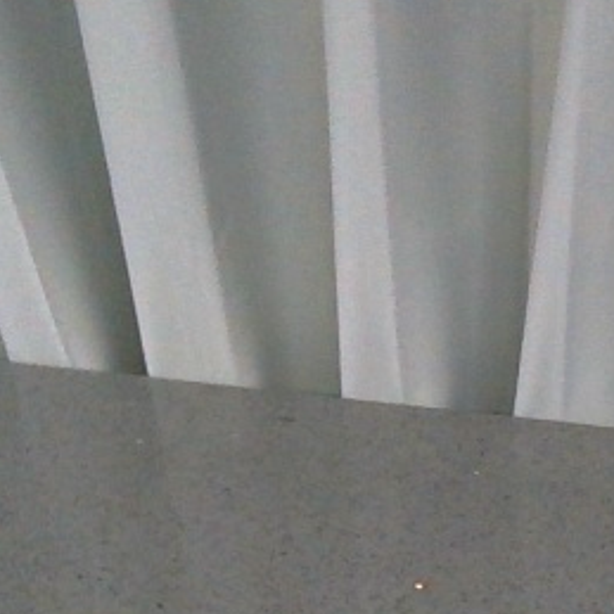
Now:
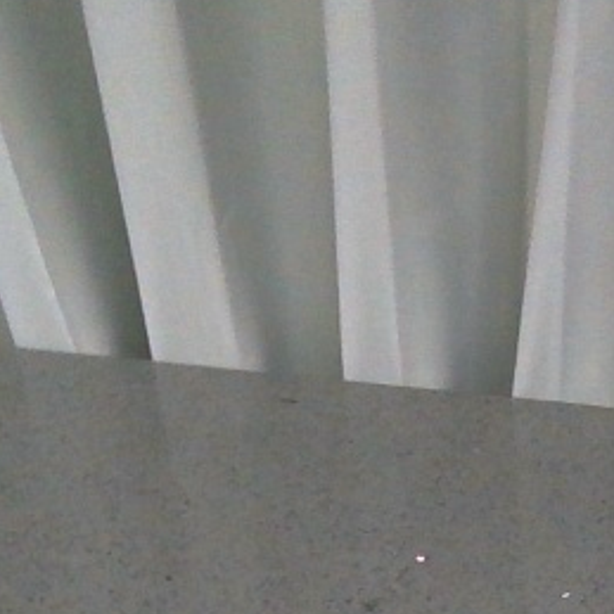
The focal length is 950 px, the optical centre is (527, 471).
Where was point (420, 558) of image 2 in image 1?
[419, 585]
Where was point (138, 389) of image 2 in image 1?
[133, 406]
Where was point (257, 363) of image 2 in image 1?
[254, 380]
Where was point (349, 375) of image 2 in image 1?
[348, 393]
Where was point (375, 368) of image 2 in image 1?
[375, 386]
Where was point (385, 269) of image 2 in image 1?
[384, 285]
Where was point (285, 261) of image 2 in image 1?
[283, 276]
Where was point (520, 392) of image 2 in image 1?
[522, 411]
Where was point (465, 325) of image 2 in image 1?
[466, 343]
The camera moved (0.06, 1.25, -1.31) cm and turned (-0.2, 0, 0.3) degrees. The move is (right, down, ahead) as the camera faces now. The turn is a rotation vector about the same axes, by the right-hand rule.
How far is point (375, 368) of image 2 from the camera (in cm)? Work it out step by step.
Same point in image 1: (375, 386)
Lens distortion: small
With the camera's turn undone = (375, 386) rotated by (0.2, 0, -0.3) degrees = (375, 383)
Shift in y = 383 - 368 = 15 px
Pixels from centre = 383 - 471 = -88 px
Depth = (focal length * move down - pixels from centre * move ahead) / shift = (950 * 1.25 - (-88) * (-1.31)) / 15 = (1187.5 - 115.28) / 15 = 1072.22 / 15 = 71.5 cm
